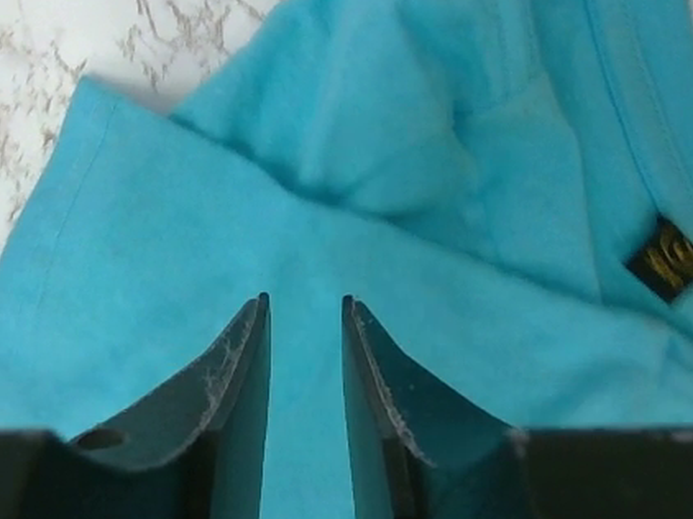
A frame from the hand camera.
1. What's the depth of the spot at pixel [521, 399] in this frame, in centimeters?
Approximately 17.8 centimeters.
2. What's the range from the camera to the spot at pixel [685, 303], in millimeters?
Maybe 169 millimeters.
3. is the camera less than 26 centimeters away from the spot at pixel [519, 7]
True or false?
True
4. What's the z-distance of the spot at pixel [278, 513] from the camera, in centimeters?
Depth: 19.6 centimeters.
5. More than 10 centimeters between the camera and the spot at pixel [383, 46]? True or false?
True
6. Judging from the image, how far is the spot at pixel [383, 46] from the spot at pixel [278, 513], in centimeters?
They're about 13.8 centimeters apart.
